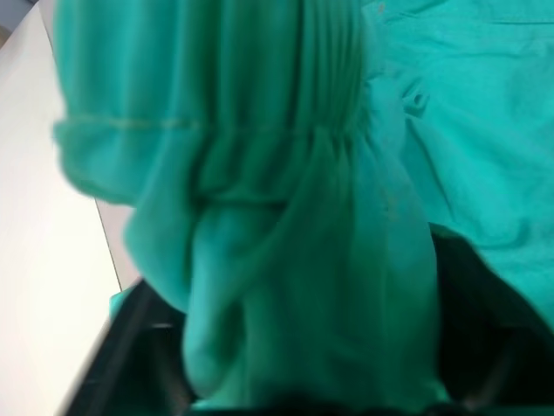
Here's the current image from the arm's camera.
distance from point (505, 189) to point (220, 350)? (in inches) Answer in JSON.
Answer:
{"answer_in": 6.3}
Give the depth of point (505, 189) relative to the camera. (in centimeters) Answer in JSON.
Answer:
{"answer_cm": 16.1}
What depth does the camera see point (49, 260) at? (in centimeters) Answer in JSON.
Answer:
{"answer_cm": 32.1}
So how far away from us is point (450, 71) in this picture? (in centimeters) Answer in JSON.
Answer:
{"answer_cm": 18.5}
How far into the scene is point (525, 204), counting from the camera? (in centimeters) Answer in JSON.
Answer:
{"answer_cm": 15.6}
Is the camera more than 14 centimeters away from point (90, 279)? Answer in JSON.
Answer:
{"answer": true}
